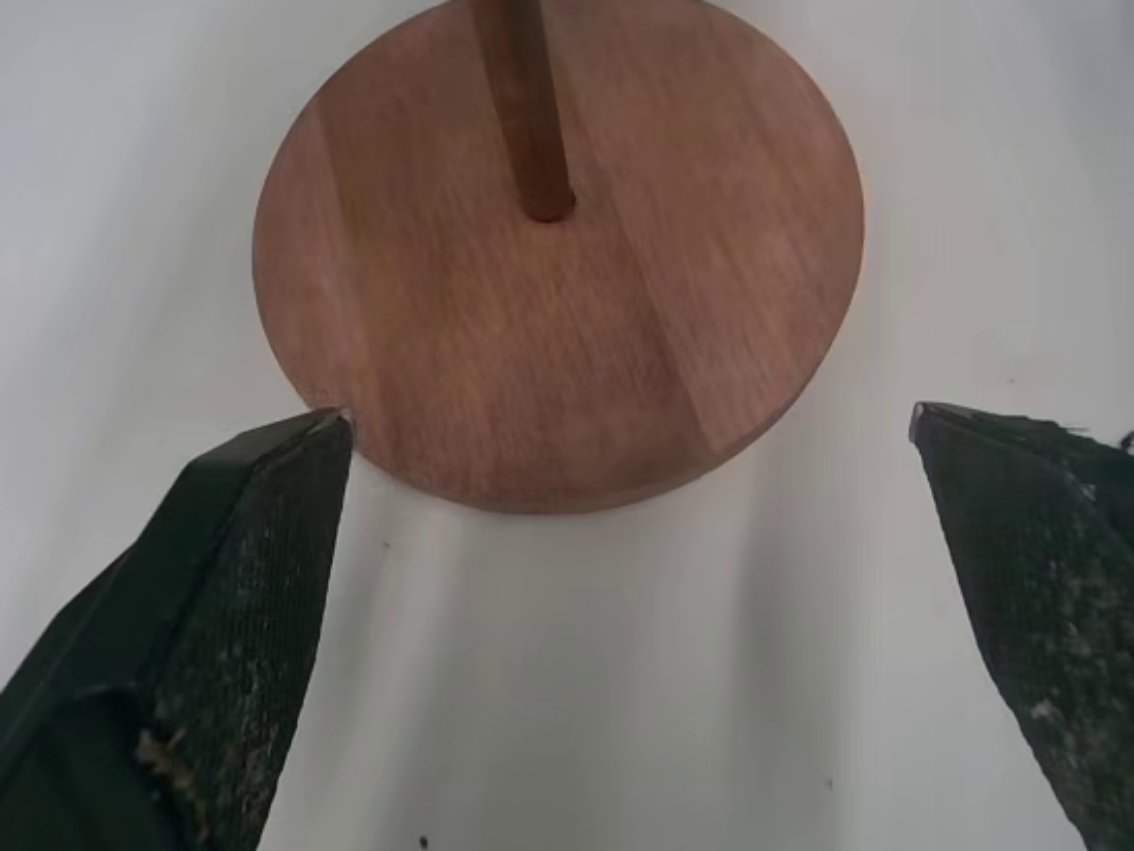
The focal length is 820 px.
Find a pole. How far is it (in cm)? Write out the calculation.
Location: (507, 27)
Edges: (479, 44), (543, 27)
Size in pixels = √((543 − 479)² + (44 − 27)²) = 66 px
Real size ≈ 1.1 cm
Depth = focal length × real size / size in pixels = 820 × 1.1 / 66 = 13.7 cm
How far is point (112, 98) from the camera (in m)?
0.230
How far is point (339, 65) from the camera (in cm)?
22.6
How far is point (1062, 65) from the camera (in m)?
0.201
